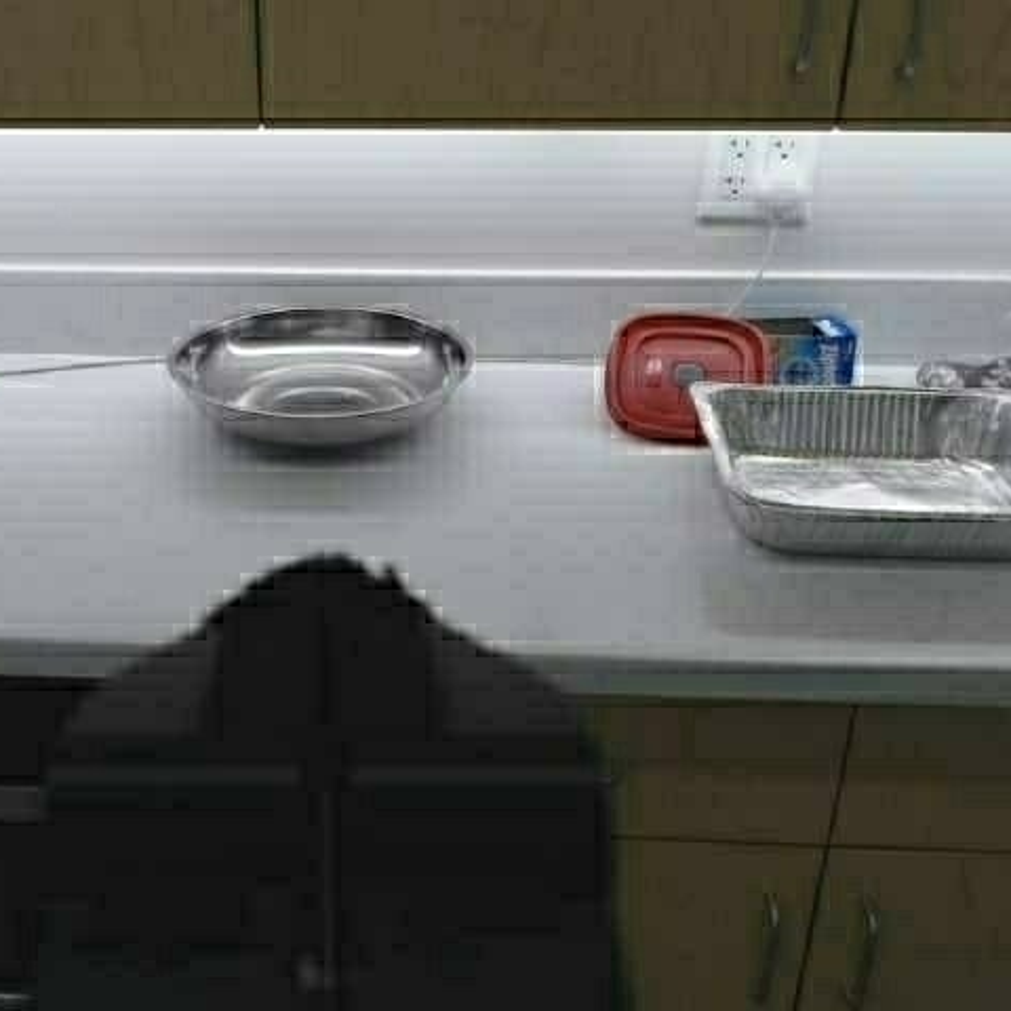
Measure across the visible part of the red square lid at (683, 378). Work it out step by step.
True size ≈ 13.9 cm
Edge pixels: (607, 378), (767, 378)
Size in the image = 767 − 607 = 160 px
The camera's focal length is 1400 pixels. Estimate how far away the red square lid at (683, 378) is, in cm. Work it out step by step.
Distance = focal length × true size ÷ size in the image = 1400 × 13.9 ÷ 160 = 121.6 cm
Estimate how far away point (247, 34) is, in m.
0.969
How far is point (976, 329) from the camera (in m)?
1.341
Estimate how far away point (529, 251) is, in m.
1.332
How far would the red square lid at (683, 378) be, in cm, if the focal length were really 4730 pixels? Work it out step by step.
Distance = focal length × true size ÷ size in the image = 4730 × 13.9 ÷ 160 = 410.9 cm
